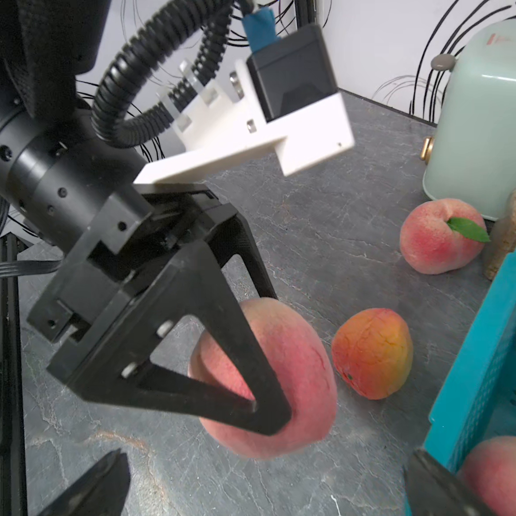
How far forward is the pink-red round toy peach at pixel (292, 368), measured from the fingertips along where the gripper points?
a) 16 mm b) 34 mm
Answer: b) 34 mm
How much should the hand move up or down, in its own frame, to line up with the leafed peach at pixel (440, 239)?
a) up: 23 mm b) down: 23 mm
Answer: b) down: 23 mm
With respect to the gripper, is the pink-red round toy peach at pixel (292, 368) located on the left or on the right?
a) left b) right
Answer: b) right
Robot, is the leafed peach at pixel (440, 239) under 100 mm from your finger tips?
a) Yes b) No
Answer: b) No
